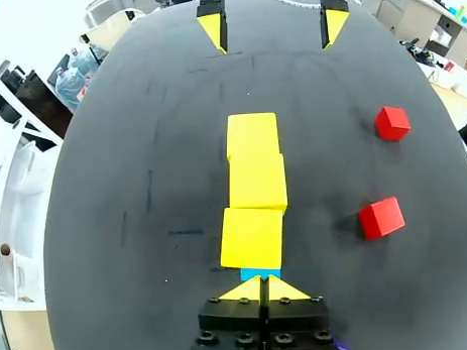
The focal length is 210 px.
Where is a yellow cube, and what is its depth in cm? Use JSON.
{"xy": [250, 245], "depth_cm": 10.3}
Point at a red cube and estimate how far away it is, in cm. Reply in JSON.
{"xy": [380, 218], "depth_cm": 16.7}
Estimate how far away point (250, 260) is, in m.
0.101
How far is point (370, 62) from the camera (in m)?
0.278
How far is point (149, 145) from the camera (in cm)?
22.6
